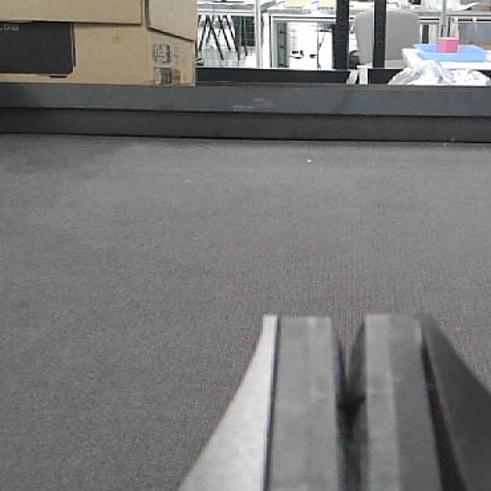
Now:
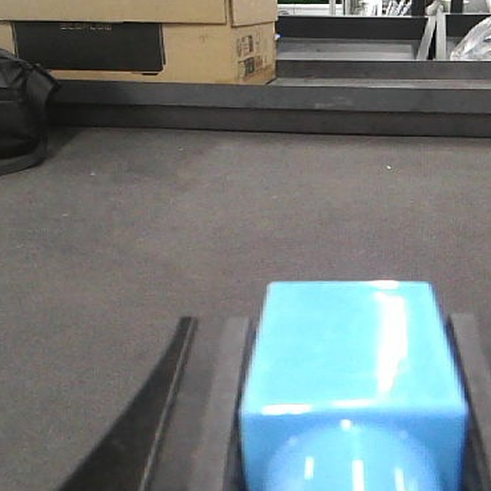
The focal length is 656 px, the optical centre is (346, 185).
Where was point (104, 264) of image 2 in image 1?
out of view
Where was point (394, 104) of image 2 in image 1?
[315, 106]
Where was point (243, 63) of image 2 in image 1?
[159, 70]
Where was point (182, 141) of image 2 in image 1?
[90, 143]
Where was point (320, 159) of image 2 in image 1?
[238, 156]
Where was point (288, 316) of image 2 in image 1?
moved
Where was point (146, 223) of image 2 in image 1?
[41, 202]
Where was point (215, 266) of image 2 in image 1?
[116, 232]
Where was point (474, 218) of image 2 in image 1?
[396, 195]
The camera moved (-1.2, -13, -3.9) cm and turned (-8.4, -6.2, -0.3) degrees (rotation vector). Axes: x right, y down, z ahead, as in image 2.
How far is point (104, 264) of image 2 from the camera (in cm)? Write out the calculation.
Match in image 1: out of view, so can't triangulate
Estimated depth ~ 67.7 cm
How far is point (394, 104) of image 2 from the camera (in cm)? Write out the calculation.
Match in image 1: (315, 106)
Lens distortion: small
With the camera's turn undone = (315, 106) rotated by (8.4, 6.2, 0.3) degrees = (387, 6)
Parallax in y = 6 - 104 = -98 px
Pixels from centre = 6 - 185 = -179 px
Depth = (focal length * move down - pixels from centre * move ahead) / parallax = (656 * (-13) - (-179) * (-3.9)) / (-98) = (-8528 - 698.1) / (-98) = -9226.1 / (-98) = 94.1 cm
